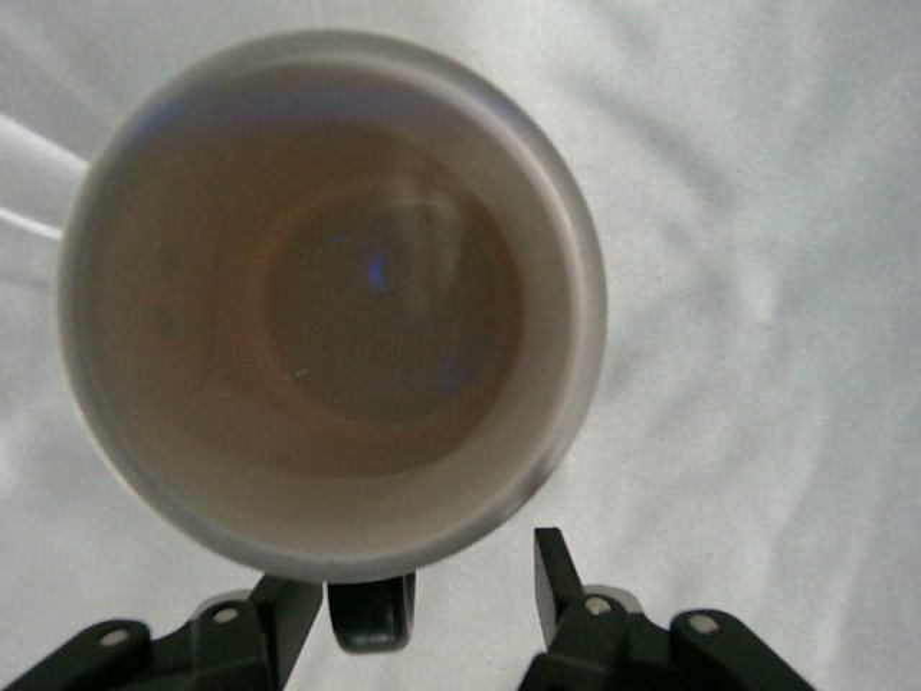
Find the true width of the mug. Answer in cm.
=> 9.9
